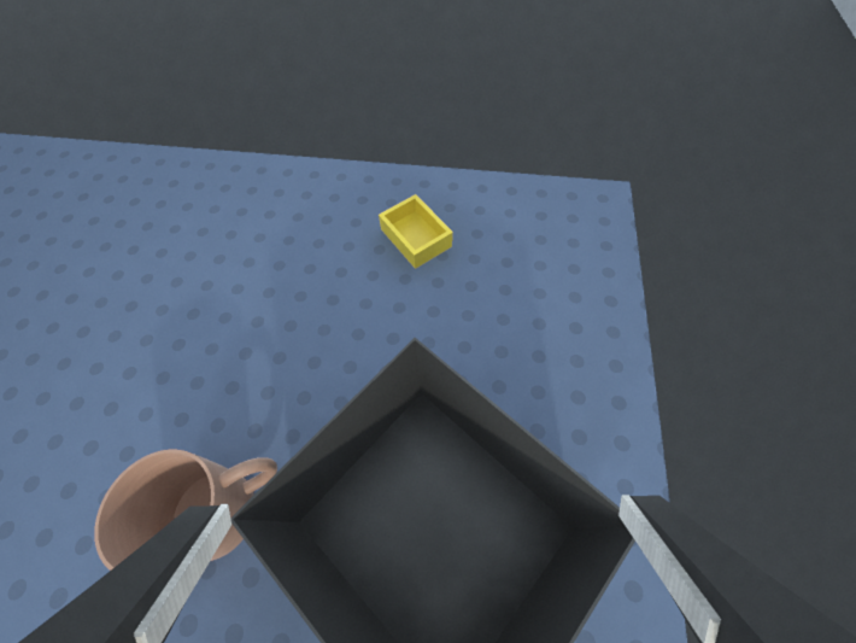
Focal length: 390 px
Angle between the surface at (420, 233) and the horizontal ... 0°
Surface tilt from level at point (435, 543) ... 0°
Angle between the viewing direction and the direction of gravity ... 28°
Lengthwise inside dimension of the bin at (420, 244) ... 0.06 m
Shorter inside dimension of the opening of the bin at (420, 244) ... 0.04 m
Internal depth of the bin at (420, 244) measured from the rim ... 0.02 m
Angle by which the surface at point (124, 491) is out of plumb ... 2°
